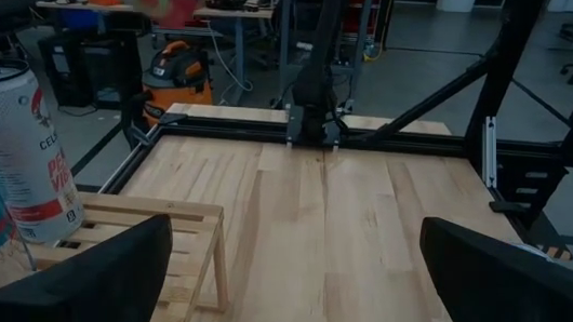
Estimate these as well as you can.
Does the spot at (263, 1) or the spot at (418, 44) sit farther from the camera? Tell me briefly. Probably the spot at (418, 44).
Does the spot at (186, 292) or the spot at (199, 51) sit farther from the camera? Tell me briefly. Probably the spot at (199, 51).
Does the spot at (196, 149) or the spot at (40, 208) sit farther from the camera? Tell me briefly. Probably the spot at (196, 149).
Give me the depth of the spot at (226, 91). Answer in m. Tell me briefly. Close to 3.17 metres.
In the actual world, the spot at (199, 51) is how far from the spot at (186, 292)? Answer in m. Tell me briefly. That's roughly 2.44 metres.
